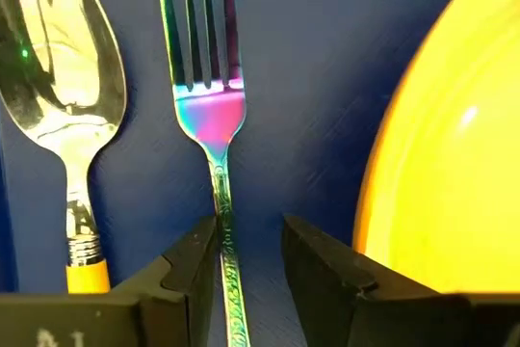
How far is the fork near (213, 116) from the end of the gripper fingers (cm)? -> 4.3 centimeters
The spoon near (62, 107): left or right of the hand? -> Left
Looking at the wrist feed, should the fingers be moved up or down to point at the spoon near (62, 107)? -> Up
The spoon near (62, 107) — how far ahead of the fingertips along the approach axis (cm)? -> 1.6 centimeters
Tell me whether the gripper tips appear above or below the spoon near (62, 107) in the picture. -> Below
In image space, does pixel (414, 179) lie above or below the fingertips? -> Above
